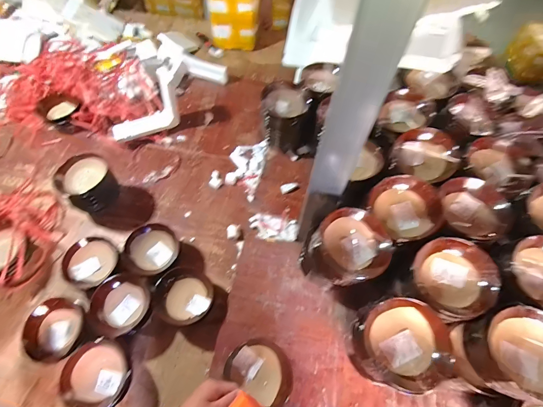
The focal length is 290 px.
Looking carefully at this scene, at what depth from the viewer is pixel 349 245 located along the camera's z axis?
66.9 centimetres

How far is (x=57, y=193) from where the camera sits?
3.076ft

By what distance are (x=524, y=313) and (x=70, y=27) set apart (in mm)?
1998

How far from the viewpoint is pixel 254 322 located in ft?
2.61

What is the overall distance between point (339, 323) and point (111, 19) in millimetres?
1980

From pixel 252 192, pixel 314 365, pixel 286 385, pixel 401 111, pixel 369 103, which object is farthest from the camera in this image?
pixel 252 192

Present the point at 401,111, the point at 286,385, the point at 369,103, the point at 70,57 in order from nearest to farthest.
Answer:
the point at 369,103 → the point at 286,385 → the point at 401,111 → the point at 70,57

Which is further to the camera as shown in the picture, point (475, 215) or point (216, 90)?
point (216, 90)

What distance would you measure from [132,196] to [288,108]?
0.62 meters

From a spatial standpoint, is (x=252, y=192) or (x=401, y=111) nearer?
(x=401, y=111)

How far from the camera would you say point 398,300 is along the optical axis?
0.59 m

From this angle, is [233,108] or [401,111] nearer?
[401,111]

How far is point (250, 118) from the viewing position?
1.23 metres

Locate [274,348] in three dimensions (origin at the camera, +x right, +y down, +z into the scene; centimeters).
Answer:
(0.4, 36.9, 71.9)

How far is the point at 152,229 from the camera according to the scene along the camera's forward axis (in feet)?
2.85

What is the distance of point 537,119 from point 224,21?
1.27m

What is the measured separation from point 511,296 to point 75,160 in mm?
1228

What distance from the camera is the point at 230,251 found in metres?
0.94

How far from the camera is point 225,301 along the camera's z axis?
83.9cm

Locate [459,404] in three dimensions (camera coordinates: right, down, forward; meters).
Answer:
(0.466, 0.503, 0.735)

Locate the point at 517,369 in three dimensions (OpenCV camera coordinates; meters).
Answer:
(0.472, 0.321, 0.576)

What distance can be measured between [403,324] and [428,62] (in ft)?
2.58

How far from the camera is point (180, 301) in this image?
80.1cm
